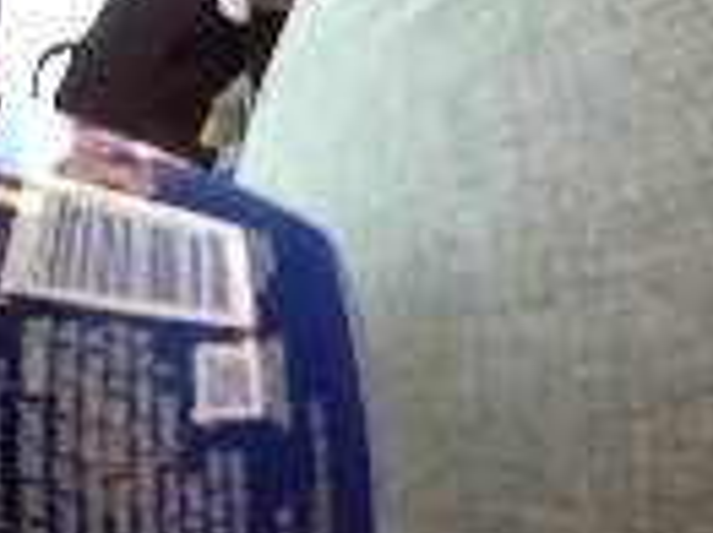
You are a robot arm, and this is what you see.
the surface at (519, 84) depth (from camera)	9.1 centimeters
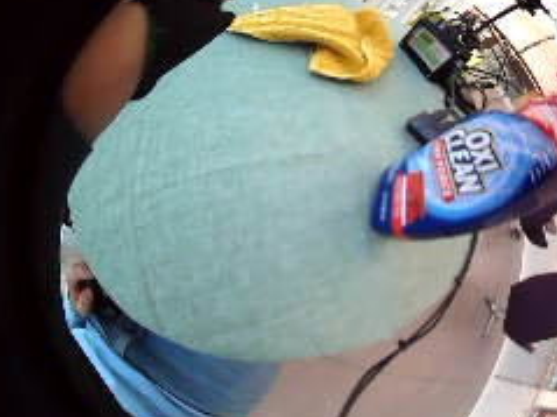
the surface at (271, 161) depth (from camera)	17.4 centimeters
